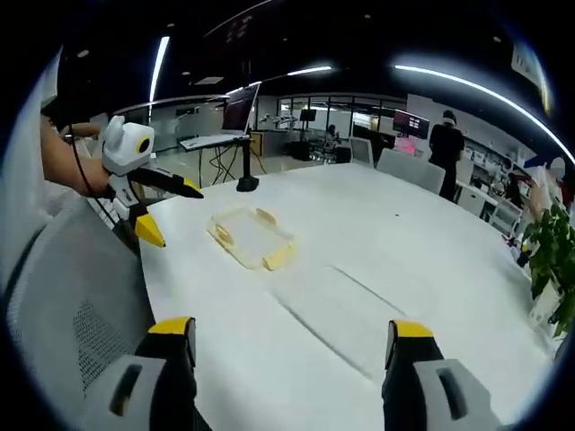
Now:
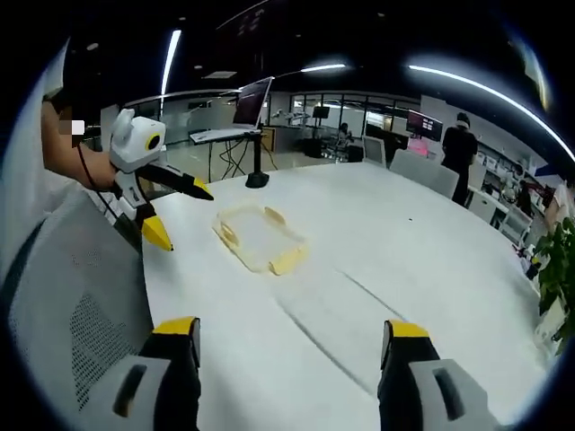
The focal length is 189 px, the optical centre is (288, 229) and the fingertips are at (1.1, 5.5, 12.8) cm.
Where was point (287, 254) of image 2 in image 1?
[278, 250]
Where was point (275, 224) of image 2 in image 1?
[266, 223]
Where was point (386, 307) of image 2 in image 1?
[382, 300]
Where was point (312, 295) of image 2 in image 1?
[306, 289]
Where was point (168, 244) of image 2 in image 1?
[160, 240]
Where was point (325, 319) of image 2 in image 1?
[320, 309]
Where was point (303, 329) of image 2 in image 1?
[299, 320]
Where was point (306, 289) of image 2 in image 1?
[300, 282]
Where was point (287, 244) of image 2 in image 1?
[278, 242]
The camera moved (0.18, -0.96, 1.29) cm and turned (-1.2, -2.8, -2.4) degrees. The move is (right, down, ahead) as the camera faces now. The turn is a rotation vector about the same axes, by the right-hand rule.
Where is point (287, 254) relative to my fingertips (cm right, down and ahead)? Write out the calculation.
Match in image 1: (278, 250)
Lens distortion: small
Corrected for the turn = (278, 250) rotated by (1.2, 2.8, 2.4) degrees = (286, 246)
Shift in y = 246 − 254 = -8 px, too small to triangulate
Estimated depth ≈ 29.5 cm
Right of the camera = (x − centre x) × depth / focal length = (287 − 288) × 29.5 / 189 = -0.2 cm
Down from the camera = (y − centre y) × depth / focal length = (254 − 229) × 29.5 / 189 = 3.9 cm
From the fingertips = (right, down, depth) − fingertips = (-0.2, 3.9, 29.5) − (1.1, 5.5, 12.8) = (-1.3, -1.6, 16.7) cm
Between the fingers? no
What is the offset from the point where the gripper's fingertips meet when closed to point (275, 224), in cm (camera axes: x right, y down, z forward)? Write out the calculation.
Match in image 1: (266, 223)
Lens distortion: small
Corrected for the turn = (266, 223) rotated by (1.2, 2.8, 2.4) degrees = (276, 218)
Shift in y = 218 − 224 = -6 px, too small to triangulate
Estimated depth ≈ 37.7 cm
Right of the camera = (x − centre x) × depth / focal length = (275 − 288) × 37.7 / 189 = -2.6 cm
Down from the camera = (y − centre y) × depth / focal length = (224 − 229) × 37.7 / 189 = -1.0 cm
From the fingertips = (right, down, depth) − fingertips = (-2.6, -1.0, 37.7) − (1.1, 5.5, 12.8) = (-3.7, -6.5, 24.9) cm
Between the fingers? no
